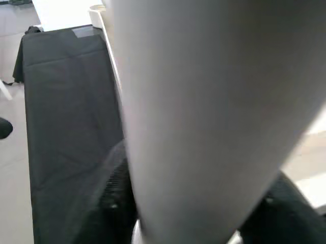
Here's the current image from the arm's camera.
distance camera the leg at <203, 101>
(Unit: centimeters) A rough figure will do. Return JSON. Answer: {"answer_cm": 5}
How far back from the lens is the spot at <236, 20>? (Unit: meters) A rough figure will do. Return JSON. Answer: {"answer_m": 0.04}
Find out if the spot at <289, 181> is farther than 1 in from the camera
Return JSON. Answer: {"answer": true}
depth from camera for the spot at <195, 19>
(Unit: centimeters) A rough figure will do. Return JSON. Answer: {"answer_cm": 4}
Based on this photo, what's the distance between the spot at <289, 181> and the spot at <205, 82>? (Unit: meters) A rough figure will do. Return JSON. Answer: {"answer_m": 0.05}
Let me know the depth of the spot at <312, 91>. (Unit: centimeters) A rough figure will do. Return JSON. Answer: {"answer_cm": 4}
